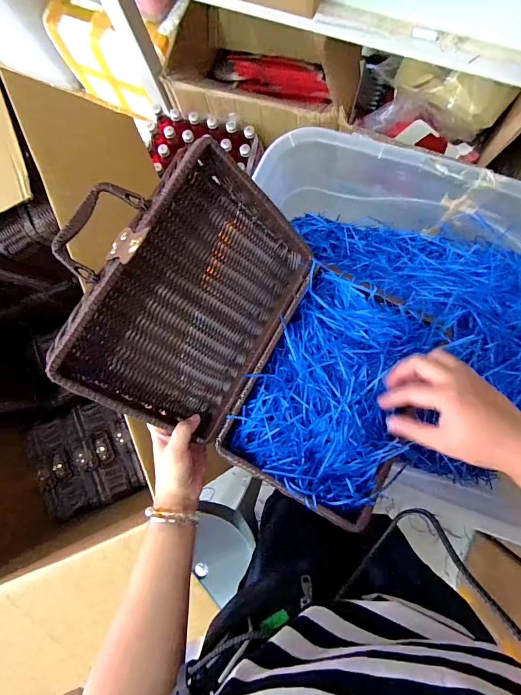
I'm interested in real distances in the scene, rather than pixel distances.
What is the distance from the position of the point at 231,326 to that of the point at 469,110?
79.8 centimetres

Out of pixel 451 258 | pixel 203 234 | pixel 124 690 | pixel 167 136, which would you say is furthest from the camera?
pixel 167 136

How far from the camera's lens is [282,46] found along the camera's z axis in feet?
4.089

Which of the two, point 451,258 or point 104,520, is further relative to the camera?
point 104,520

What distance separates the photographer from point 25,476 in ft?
3.463

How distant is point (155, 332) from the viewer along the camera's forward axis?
1.558ft

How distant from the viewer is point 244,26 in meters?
1.214

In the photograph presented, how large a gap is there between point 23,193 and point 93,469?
83.2 centimetres

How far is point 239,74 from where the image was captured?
129.4cm

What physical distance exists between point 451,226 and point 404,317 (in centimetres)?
36.3

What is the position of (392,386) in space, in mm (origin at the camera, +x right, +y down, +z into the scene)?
(149, 44, 396)

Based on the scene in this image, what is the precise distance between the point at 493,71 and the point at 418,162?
12.23 inches

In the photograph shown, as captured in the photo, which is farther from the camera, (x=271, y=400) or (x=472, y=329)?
(x=472, y=329)

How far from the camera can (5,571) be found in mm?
982

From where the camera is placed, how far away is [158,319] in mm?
474

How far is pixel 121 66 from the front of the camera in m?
1.328

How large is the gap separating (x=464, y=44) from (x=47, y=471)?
1.457 metres

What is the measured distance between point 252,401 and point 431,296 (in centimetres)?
40.4

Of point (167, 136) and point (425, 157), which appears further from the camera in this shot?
point (167, 136)

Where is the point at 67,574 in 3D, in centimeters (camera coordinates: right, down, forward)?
(-31.2, 36.6, 56.8)

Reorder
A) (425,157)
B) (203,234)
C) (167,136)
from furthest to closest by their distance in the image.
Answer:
(167,136) → (425,157) → (203,234)

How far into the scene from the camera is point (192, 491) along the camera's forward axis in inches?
17.99

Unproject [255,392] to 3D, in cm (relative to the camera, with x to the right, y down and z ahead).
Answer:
(-0.7, 6.5, 50.7)
